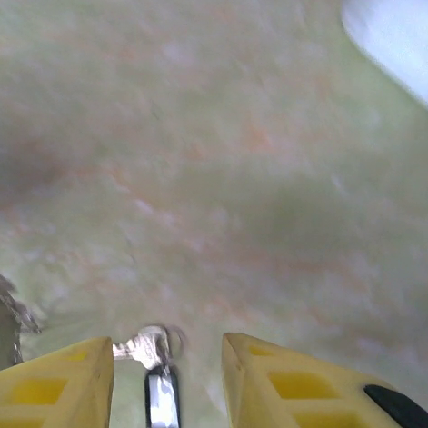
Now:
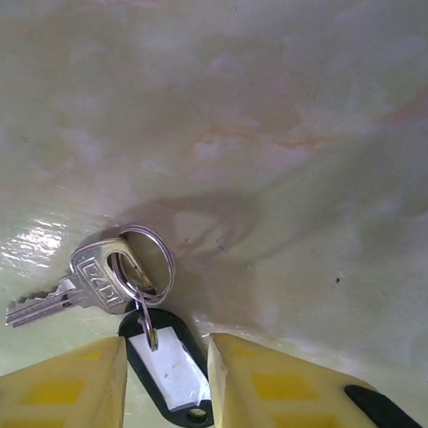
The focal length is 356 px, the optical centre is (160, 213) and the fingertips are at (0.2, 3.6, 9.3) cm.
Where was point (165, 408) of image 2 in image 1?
[149, 426]
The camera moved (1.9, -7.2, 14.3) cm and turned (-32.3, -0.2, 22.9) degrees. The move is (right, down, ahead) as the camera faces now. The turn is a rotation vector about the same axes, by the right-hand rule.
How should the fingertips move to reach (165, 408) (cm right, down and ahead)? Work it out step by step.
In image 1: (149, 426)
Lens distortion: small
Corrected for the turn = (149, 426) rotated by (32.3, 0.2, -22.9) degrees = (187, 198)
Disparity in y = 198 - 408 = -210 px
Pixels from centre = 198 - 213 = -15 px
Depth = (focal length · move down - pixels from centre · move ahead) / disparity = (356 · (-7.2) - (-15) · 14.3) / (-210) = (-2563.2 - (-214.5)) / (-210) = -2348.7 / (-210) = 11.2 cm
Right of the camera = (x - centre x) · depth / focal length = (165 - 160) · 11.2 / 356 = 0.2 cm
Down from the camera = (y - centre y) · depth / focal length = (408 - 213) · 11.2 / 356 = 6.1 cm
Offset = (right, down, depth) - fingertips = (0.2, 6.1, 11.2) - (0.2, 3.6, 9.3) = (0.0, 2.5, 1.9) cm
Is that point where the fingertips would close? no
